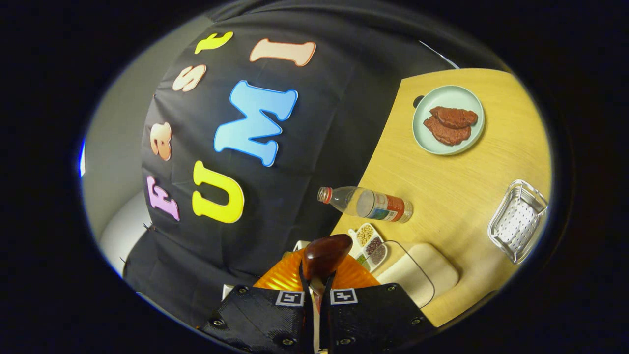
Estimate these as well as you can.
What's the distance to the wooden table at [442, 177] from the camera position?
25.8 cm
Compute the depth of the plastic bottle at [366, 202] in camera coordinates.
28.5 cm
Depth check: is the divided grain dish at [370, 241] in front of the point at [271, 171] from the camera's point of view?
yes
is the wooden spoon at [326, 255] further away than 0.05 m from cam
yes
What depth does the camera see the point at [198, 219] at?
68.3 cm
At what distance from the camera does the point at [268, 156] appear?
62.6 cm
